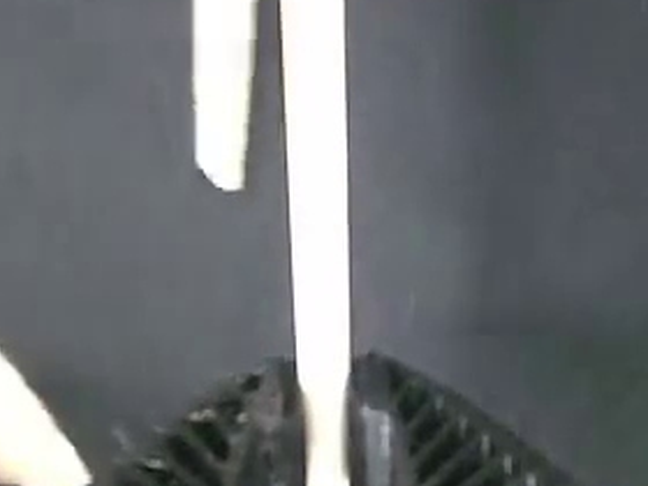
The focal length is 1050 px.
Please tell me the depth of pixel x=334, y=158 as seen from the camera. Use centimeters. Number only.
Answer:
11.7
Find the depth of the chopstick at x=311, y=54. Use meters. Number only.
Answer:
0.112
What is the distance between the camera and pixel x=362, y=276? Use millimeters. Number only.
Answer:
161
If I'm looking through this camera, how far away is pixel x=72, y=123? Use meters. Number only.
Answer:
0.150
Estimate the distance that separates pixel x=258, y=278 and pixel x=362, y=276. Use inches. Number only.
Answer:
0.6
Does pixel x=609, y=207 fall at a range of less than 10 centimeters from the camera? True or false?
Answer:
false
